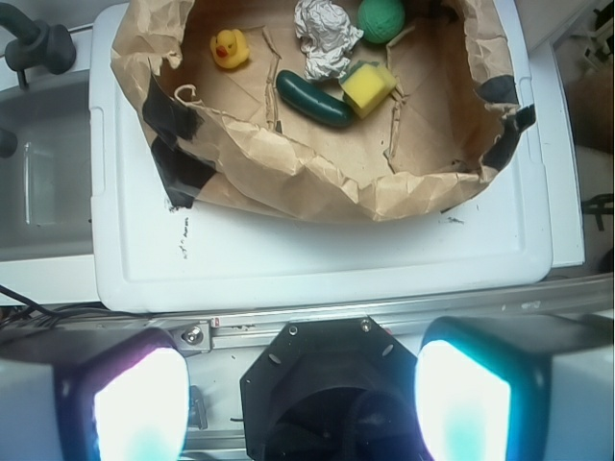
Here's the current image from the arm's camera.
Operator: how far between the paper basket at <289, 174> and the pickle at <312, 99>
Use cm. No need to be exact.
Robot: 12 centimetres
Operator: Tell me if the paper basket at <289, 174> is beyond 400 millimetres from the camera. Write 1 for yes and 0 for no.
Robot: 0
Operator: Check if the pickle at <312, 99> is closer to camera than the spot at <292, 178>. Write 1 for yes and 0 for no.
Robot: 0
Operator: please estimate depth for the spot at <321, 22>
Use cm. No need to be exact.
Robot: 25 centimetres
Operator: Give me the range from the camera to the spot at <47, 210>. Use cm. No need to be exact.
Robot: 36 centimetres
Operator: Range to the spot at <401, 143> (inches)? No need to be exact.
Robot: 11 inches
